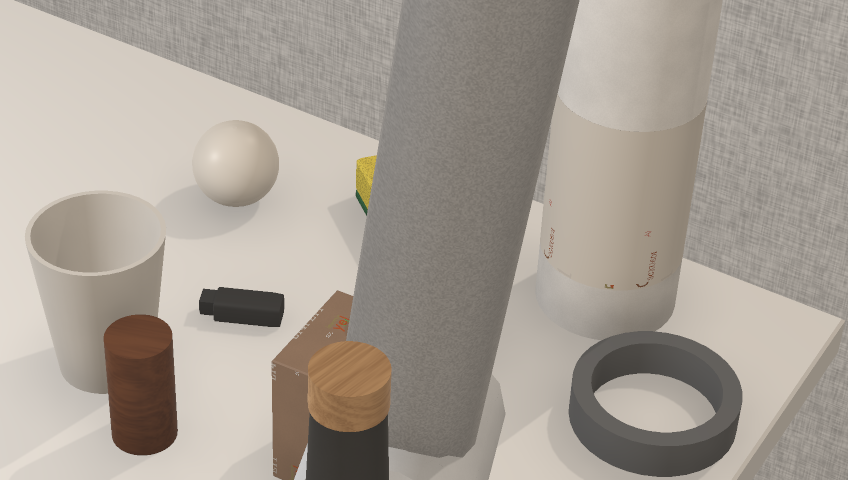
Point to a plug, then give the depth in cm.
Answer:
(243, 306), 114.8 cm

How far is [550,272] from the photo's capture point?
1.16 m

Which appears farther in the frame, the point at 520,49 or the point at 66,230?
the point at 66,230

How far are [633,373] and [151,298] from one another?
0.29m

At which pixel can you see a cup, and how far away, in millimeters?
(94, 297), 1047 millimeters

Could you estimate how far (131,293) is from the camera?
105.6 cm

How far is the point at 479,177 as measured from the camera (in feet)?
2.57

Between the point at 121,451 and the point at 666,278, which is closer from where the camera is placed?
the point at 121,451

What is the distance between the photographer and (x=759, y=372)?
114.2cm

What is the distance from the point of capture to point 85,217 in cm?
110.0

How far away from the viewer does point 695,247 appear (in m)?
1.63

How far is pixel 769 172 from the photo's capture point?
5.067ft

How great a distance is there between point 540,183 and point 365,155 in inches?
15.96

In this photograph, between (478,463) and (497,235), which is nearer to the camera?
(497,235)

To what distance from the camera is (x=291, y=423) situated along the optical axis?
1024 mm

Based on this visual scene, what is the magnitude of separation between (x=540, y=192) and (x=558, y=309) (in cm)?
53.3

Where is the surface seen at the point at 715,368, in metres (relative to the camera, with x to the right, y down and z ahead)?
(0.170, 0.075, 1.107)

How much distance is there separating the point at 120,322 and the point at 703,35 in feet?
1.17

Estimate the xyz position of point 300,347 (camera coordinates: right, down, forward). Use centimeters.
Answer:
(-6.6, 5.7, 101.2)
